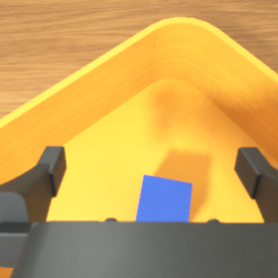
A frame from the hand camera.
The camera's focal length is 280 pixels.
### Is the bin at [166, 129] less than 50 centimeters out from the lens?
yes

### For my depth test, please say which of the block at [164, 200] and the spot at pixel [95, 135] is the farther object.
the spot at pixel [95, 135]

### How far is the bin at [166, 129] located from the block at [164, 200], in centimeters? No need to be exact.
10 centimeters

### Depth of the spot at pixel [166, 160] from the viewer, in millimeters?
284 millimeters

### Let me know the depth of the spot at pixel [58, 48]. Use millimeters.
345 millimeters

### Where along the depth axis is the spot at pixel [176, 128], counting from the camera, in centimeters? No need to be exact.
30 centimeters

